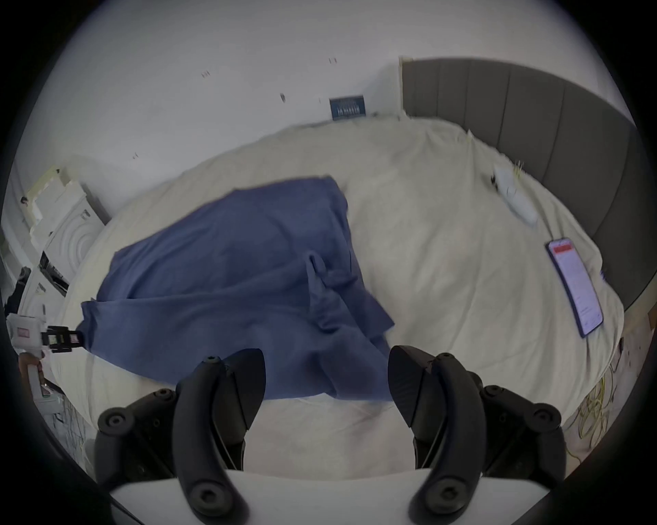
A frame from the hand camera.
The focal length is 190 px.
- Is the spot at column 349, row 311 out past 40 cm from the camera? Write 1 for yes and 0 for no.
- 0
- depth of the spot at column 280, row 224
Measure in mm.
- I'd estimate 265 mm.
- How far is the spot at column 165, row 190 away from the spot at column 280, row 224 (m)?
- I get 0.839 m.
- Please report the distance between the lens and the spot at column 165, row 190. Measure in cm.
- Approximately 65.0 cm.
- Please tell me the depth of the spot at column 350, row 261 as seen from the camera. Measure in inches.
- Around 8.5 in.
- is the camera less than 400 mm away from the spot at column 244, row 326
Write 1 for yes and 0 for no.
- 1
